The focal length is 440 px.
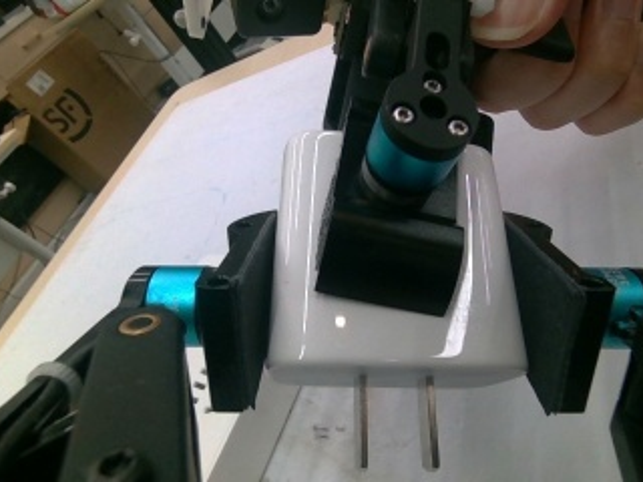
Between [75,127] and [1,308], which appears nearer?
[1,308]

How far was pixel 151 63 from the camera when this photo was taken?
8.918ft

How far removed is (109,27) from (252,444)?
2903 mm

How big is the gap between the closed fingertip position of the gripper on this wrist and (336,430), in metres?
0.10

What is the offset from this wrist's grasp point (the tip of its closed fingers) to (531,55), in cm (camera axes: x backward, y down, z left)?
(-0.7, -6.0, -4.4)

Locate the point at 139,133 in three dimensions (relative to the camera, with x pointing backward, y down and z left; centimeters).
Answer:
(-259.5, -62.6, 105.4)

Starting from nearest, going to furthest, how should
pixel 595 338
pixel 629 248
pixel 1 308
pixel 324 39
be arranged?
pixel 595 338
pixel 629 248
pixel 324 39
pixel 1 308

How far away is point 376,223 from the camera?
8.1 cm

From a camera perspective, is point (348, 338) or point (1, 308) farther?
point (1, 308)

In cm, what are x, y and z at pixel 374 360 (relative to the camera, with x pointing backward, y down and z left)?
(-7.9, 2.2, -1.0)

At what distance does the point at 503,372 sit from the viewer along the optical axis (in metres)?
0.08

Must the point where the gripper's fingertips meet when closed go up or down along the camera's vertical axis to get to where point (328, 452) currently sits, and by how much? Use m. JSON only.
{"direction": "down", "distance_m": 0.080}

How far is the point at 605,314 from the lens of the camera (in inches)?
2.70

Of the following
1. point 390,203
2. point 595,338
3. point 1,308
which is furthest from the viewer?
point 1,308

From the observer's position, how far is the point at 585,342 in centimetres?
7.0

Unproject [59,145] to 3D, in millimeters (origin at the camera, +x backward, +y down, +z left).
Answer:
(-2305, -490, 1342)

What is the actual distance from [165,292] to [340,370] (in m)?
0.04

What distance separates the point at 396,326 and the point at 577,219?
5.85 inches

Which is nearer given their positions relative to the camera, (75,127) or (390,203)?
(390,203)

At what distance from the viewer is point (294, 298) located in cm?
8.4

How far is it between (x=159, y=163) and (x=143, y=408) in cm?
46.1

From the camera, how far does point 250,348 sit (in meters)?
0.08

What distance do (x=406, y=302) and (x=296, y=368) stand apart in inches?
0.94

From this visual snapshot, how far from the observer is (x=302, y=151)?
0.323 ft

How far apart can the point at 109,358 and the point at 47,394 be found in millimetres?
13

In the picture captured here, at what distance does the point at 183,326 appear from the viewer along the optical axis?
0.07 meters

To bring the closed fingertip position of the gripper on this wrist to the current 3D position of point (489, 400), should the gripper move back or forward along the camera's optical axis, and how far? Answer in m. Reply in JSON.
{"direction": "forward", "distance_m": 0.047}
